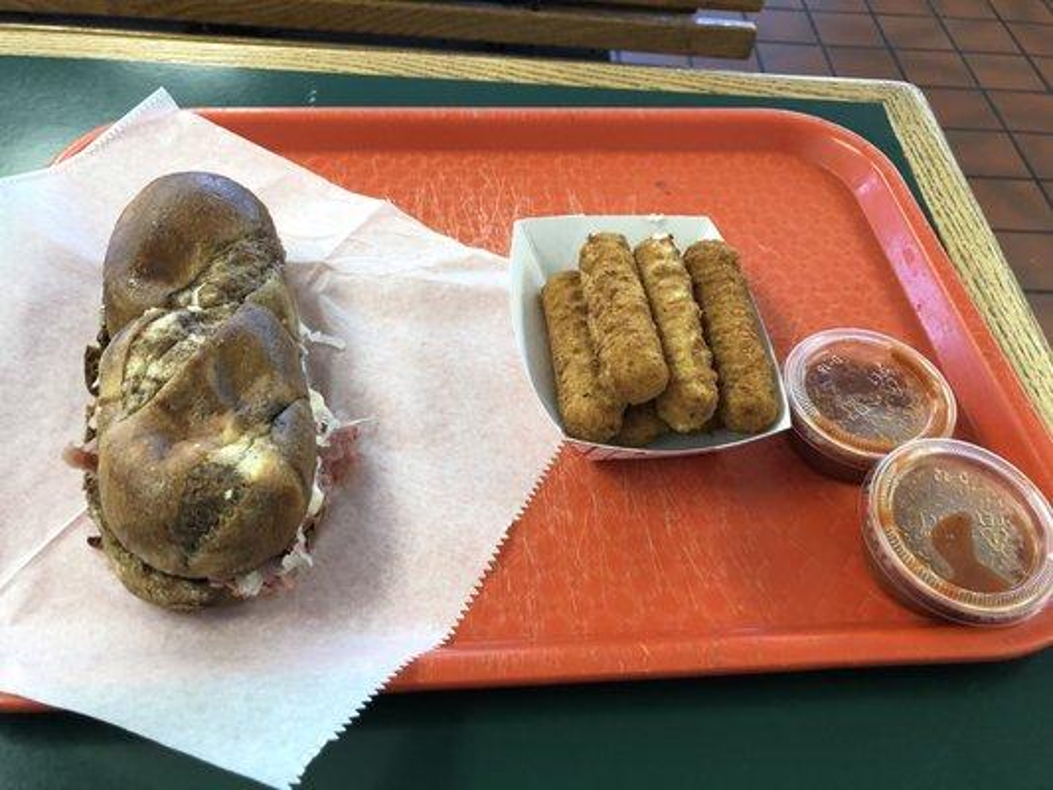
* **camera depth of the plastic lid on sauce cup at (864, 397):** 59.4 cm
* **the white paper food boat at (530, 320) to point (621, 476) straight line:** 8.5 cm
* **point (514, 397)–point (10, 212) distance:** 24.8 cm
